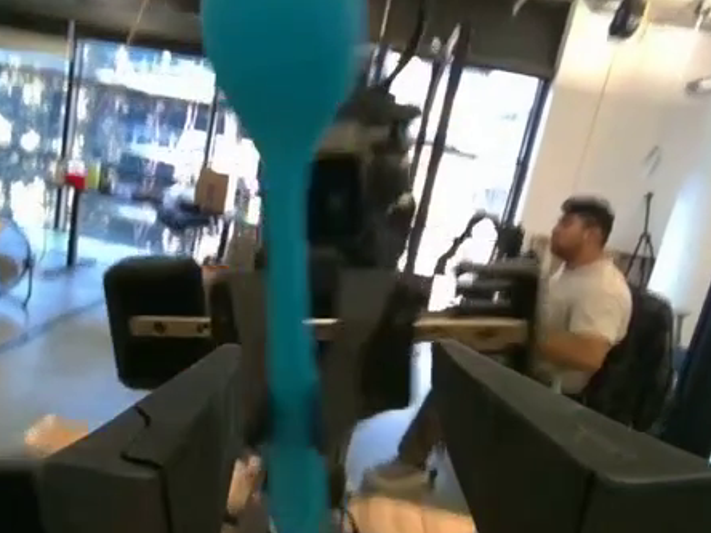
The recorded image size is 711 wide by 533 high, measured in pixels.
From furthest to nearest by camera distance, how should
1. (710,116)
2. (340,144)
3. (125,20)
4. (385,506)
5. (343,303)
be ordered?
(125,20)
(710,116)
(385,506)
(340,144)
(343,303)

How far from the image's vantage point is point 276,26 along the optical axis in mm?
125

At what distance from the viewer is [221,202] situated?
3725mm

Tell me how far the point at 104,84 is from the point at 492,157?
3373 mm

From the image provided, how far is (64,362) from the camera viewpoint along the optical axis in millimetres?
2669

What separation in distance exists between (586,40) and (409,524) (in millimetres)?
4342

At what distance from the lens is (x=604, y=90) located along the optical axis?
162.68 inches

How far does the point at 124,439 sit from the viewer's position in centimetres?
6.2

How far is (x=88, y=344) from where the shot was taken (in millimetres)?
2976

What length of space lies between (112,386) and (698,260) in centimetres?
384.0

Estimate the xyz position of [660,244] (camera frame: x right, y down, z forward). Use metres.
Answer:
(2.200, -0.160, 4.026)

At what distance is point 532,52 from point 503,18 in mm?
364

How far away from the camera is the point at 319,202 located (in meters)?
0.23

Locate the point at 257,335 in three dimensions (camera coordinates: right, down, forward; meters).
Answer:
(-0.036, 0.025, 0.184)

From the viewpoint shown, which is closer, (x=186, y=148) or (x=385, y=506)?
(x=385, y=506)

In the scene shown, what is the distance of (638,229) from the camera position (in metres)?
4.06

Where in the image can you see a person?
(582, 311)

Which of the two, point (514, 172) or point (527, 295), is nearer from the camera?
point (527, 295)
